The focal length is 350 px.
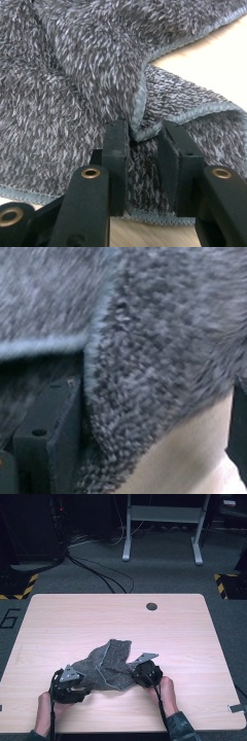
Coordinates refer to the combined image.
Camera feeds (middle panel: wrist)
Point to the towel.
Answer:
[28, 297]

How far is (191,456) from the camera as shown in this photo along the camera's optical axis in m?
0.116

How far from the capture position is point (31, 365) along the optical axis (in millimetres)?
112

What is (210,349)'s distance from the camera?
0.116 m

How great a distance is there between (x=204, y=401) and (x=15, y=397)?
0.058 m

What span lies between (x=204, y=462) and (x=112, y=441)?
4.0 centimetres

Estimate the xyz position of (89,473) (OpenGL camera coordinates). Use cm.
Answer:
(-0.9, -2.8, -9.5)

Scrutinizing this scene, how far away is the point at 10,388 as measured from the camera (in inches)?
4.18

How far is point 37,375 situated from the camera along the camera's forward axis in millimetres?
110

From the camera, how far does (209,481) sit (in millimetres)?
115

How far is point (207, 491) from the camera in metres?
0.113

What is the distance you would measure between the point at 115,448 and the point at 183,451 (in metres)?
0.029

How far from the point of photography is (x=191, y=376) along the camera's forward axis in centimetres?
11.1

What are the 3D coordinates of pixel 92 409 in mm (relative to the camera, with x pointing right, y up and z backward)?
(-8, -11, -96)
